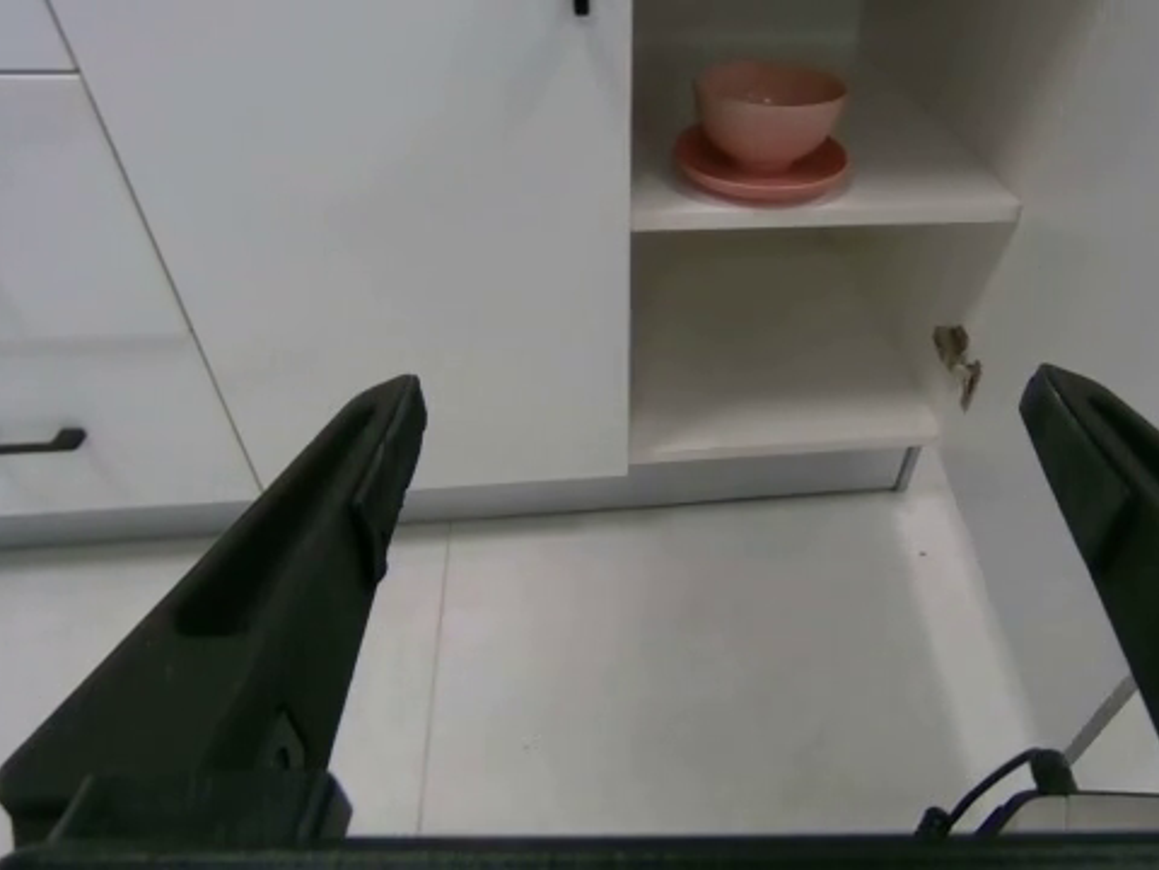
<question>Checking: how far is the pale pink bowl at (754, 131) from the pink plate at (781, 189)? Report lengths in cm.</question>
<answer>Measured point to point, the pale pink bowl at (754, 131) and the pink plate at (781, 189) are 5.7 centimetres apart.</answer>
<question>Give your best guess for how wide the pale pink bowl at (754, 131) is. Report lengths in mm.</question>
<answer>The pale pink bowl at (754, 131) measures 128 millimetres across.</answer>
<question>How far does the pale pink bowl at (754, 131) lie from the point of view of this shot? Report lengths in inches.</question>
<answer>The camera sees the pale pink bowl at (754, 131) at a depth of 28.2 inches.</answer>
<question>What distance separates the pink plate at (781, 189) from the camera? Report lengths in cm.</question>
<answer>The pink plate at (781, 189) sits 71.7 centimetres from the camera.</answer>
